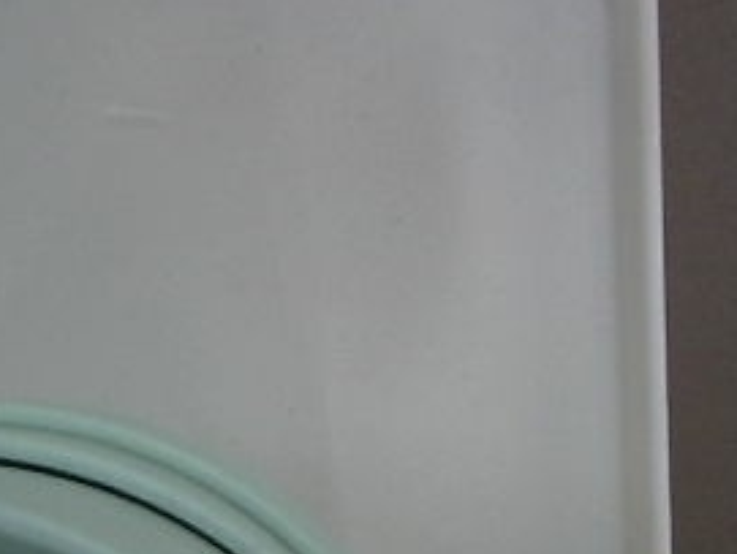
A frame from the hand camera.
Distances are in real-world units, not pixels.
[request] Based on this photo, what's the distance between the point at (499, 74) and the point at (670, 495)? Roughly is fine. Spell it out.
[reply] three inches
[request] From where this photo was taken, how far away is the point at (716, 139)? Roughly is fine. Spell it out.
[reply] nine inches
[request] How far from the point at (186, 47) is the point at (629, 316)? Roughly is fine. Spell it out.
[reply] four inches
